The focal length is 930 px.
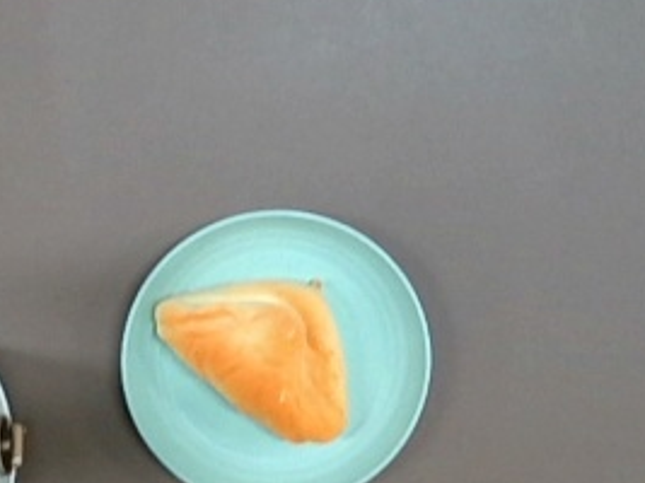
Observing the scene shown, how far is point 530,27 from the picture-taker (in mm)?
613

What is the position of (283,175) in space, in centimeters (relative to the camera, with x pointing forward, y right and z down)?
(60.8, -2.6, -4.2)

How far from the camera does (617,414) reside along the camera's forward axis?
0.650 meters

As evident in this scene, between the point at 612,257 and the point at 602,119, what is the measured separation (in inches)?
3.54

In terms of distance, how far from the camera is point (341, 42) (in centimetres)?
60.2

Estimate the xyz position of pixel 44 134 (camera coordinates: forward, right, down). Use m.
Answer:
(0.591, -0.179, -0.069)

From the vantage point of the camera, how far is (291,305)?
1.927 ft

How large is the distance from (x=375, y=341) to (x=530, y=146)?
0.160 meters

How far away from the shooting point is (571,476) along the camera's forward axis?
0.652m

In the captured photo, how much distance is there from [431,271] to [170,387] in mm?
189

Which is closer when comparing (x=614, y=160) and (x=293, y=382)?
(x=293, y=382)

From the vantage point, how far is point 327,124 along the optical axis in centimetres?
60.7

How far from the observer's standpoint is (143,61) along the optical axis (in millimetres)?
591

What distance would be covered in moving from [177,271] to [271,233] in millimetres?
66

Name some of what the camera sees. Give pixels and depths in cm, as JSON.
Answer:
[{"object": "plate", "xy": [387, 431], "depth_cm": 62.1}]

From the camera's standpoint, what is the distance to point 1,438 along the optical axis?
1.854 ft
